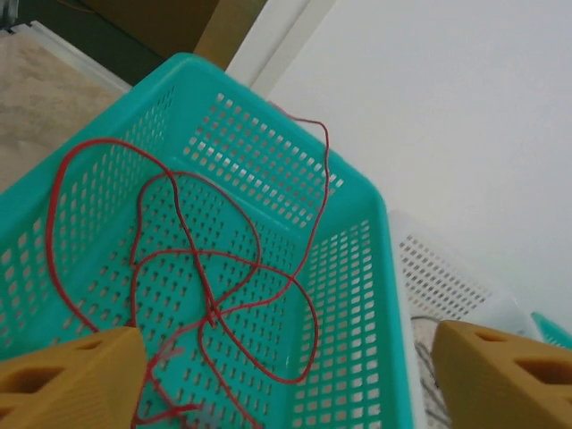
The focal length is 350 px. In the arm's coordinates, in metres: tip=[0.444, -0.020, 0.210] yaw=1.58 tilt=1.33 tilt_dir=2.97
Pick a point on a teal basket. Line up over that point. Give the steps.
Teal basket: pixel (189, 115)
Where the gripper would land: below the picture
Gap right in the picture ≈ -0.031 m
Gap up in the picture ≈ 0.279 m
Picture right, in the arm's axes = (cos(yaw), sin(yaw)) = (cos(1.58), sin(1.58)) = (-0.009, 1.000)
Picture up, in the arm's axes = (-sin(yaw), cos(yaw)) = (-1.000, -0.009)
Move = gap right · picture right + gap up · picture up = -0.031 · (-0.009, 1.000) + 0.279 · (-1.000, -0.009) = (-0.279, -0.034) m
New position = tip + move = (0.444, -0.020) + (-0.279, -0.034) = (0.165, -0.054) m
Distance to move = √((-0.279)² + (-0.034)²) = 0.281 m
Lined up before the move (within 0.02 m)? 0.281 ≥ 0.02, so no
